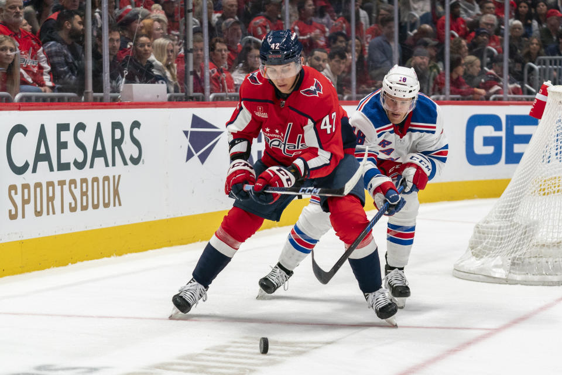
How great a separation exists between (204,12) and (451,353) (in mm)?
6477

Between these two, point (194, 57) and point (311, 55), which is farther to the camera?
point (311, 55)

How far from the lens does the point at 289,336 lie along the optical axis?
20.2ft

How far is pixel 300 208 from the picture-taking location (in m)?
12.9

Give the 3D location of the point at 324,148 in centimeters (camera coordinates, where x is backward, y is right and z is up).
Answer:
(-630, 18, 16)

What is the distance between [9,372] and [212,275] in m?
1.64

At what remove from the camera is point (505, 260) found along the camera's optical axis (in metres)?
8.31

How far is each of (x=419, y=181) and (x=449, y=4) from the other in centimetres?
960

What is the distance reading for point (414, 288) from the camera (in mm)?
8078

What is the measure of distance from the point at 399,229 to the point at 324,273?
661 mm

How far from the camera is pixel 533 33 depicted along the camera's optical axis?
18.0 m

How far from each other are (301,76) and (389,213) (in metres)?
0.70

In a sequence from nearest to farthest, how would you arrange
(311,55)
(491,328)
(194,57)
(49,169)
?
(491,328) < (49,169) < (194,57) < (311,55)

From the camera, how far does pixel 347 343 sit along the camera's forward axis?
5.91m

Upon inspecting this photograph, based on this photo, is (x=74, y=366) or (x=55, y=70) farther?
(x=55, y=70)

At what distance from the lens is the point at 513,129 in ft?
53.0

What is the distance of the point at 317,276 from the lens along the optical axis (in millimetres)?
7020

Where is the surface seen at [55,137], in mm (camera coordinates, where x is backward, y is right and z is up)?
(-8867, -1274, 280)

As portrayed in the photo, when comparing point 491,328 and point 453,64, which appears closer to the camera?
point 491,328

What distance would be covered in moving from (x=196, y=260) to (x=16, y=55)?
1684 millimetres

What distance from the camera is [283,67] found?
20.0ft

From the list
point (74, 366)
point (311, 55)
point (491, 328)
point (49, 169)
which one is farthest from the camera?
point (311, 55)

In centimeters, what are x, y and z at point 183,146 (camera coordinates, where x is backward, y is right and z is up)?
(-1069, -66, 28)
